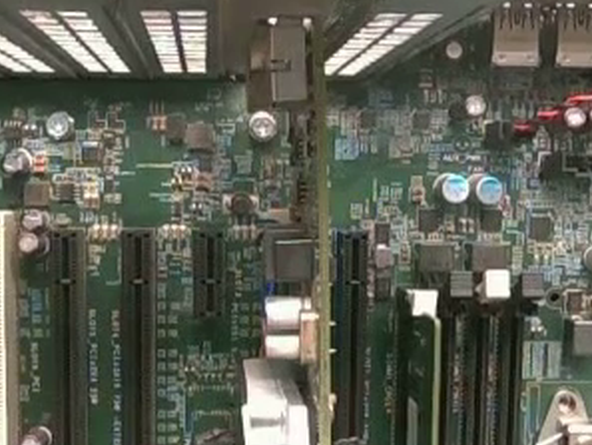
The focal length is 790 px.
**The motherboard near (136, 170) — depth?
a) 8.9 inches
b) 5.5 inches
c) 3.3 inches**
a

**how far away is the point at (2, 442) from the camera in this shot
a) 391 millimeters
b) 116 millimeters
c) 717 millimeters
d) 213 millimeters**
d

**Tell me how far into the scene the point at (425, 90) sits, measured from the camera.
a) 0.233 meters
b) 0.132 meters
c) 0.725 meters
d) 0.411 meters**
a

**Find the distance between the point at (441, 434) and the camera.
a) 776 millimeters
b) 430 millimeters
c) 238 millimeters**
c

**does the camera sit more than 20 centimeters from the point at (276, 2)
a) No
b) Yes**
a

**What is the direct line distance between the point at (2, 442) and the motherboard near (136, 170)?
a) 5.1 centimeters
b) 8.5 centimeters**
b

